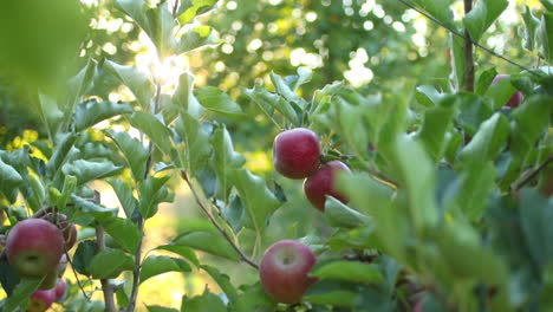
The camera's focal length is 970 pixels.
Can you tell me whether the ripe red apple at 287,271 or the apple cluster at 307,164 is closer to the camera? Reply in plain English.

The ripe red apple is in front.

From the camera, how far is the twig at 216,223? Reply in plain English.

About 119.2 centimetres.

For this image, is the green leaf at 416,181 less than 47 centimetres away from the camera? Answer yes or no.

No

